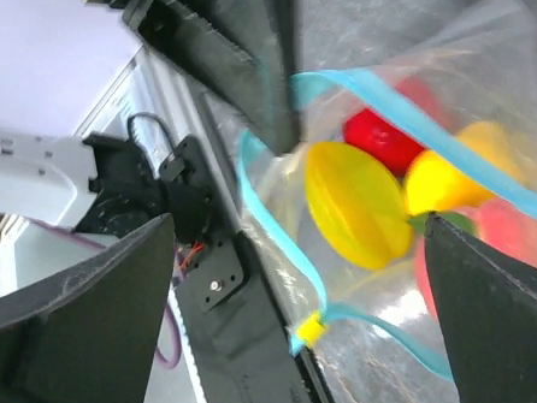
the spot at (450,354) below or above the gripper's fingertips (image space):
below
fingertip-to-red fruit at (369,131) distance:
191 millimeters
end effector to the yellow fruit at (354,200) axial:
106 millimeters
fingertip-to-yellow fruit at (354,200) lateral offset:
right by 35 millimeters
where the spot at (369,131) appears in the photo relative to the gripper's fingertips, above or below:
above
